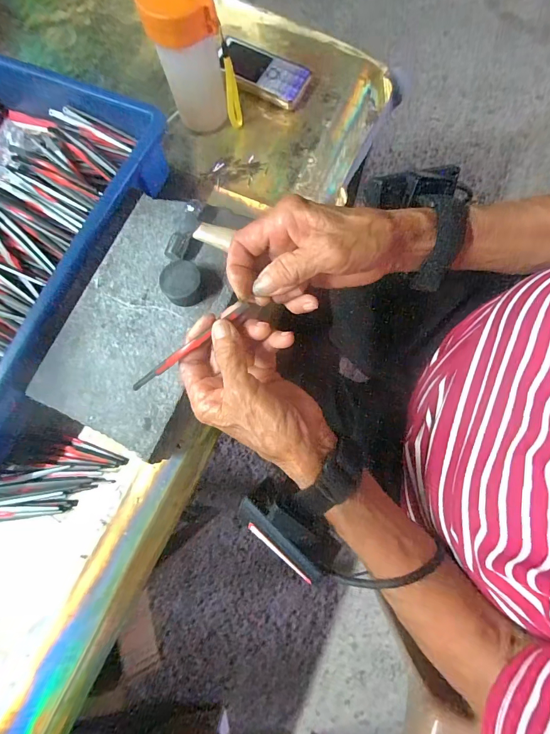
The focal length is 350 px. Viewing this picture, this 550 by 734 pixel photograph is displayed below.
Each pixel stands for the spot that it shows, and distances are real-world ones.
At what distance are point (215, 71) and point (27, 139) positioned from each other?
240 mm

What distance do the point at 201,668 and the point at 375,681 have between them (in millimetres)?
373

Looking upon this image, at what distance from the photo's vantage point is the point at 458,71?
1.131m

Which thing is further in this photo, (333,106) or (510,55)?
(510,55)

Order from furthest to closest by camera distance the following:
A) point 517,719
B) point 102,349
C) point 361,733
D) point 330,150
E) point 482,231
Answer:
point 361,733
point 330,150
point 102,349
point 482,231
point 517,719

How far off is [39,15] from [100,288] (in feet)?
1.527

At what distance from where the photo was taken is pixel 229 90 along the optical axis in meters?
0.400

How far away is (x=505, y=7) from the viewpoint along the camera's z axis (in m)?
1.193

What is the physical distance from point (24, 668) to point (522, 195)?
1.434 m

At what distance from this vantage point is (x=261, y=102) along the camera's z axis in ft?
1.475

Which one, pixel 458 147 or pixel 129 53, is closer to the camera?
pixel 129 53

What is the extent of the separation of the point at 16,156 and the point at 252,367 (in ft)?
1.105

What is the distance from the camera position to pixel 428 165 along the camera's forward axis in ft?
3.516

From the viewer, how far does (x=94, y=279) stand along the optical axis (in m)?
0.341

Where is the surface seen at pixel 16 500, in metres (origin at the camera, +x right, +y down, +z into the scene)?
(-0.244, 0.126, 0.333)

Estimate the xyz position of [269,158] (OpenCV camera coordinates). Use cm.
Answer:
(-0.7, -25.6, 43.4)

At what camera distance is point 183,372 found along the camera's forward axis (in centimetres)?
25.3

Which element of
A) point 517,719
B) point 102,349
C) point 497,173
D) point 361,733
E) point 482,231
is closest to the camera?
point 517,719

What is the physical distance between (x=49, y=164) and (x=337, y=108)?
34.2 centimetres

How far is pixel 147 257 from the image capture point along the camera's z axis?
1.131 ft

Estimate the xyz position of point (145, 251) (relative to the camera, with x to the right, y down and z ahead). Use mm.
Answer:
(-127, -114, 346)

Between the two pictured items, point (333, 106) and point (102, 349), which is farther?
point (333, 106)

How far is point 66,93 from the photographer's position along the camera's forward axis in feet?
1.259
